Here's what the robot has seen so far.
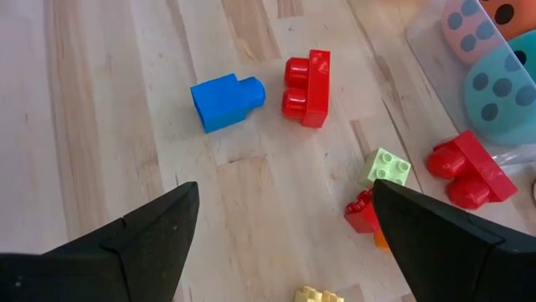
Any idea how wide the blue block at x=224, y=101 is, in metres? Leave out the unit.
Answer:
0.041
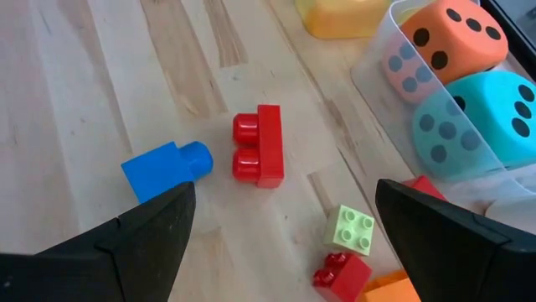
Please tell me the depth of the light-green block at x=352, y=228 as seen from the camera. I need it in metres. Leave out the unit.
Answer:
0.215
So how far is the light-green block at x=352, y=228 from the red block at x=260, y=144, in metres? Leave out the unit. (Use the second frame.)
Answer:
0.099
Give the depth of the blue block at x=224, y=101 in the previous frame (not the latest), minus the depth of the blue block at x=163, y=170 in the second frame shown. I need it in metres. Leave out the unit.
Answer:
0.032
